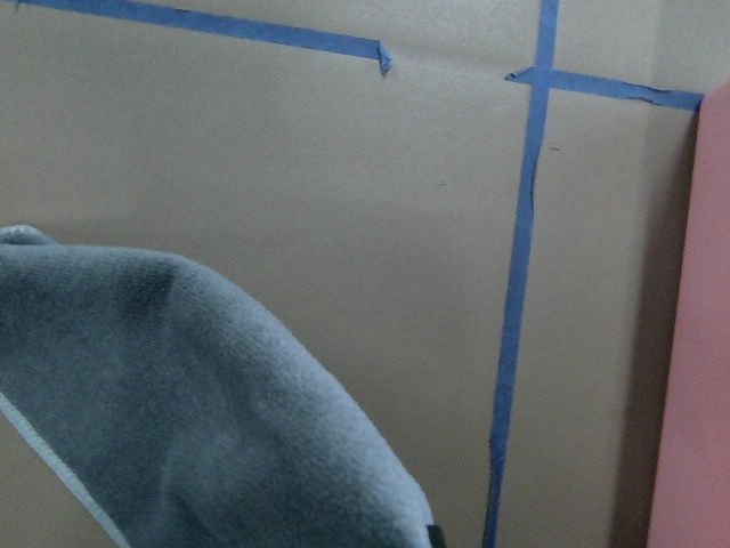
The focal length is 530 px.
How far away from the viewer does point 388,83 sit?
0.900 feet

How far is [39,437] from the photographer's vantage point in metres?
0.231

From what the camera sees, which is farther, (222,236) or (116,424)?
(222,236)

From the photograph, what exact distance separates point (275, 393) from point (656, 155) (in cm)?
23.9

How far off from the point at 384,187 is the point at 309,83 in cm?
6.6

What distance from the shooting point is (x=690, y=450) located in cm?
24.9

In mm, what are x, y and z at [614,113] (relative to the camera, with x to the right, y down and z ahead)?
(133, -85, 284)

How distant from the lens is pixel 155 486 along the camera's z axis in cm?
21.3

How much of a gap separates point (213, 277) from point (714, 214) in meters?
0.240

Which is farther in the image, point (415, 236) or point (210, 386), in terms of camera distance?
point (415, 236)

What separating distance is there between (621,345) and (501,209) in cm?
9.6

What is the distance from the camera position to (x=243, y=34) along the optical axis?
0.881 feet

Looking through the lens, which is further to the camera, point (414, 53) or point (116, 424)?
point (414, 53)

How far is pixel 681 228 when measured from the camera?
284 millimetres

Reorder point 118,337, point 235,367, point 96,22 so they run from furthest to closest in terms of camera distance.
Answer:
point 96,22 > point 118,337 > point 235,367

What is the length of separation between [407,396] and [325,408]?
10.2 cm

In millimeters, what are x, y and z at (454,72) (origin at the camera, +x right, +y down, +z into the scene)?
(46, -105, 277)

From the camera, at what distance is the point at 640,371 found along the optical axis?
279 mm

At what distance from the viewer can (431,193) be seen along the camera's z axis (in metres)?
0.274

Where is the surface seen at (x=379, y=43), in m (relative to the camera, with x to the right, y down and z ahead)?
(0.007, -0.119, 0.274)

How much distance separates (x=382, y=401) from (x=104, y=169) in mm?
181

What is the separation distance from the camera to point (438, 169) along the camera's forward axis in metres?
0.275

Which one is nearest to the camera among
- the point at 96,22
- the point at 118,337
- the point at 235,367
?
the point at 235,367
